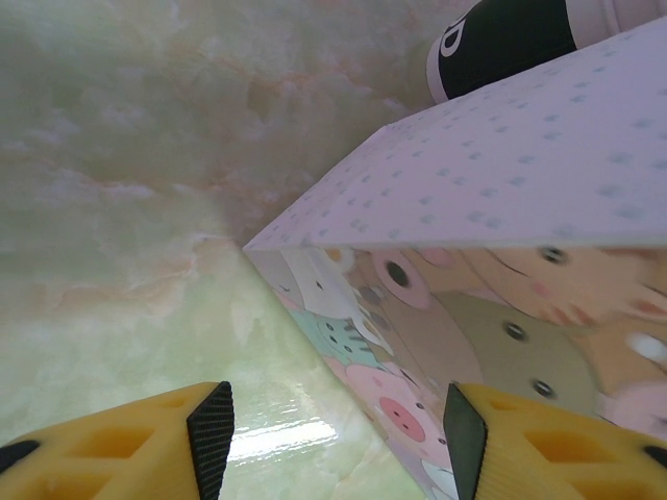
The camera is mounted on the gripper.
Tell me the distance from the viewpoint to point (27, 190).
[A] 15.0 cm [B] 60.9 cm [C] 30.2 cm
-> [A]
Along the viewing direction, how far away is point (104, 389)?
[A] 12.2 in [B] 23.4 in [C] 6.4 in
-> [C]
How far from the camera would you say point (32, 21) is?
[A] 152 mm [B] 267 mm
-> [A]
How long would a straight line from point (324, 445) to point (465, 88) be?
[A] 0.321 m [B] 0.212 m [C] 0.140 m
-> [B]
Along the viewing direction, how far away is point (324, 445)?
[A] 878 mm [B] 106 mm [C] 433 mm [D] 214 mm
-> [D]
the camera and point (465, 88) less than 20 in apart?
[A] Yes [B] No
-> [A]
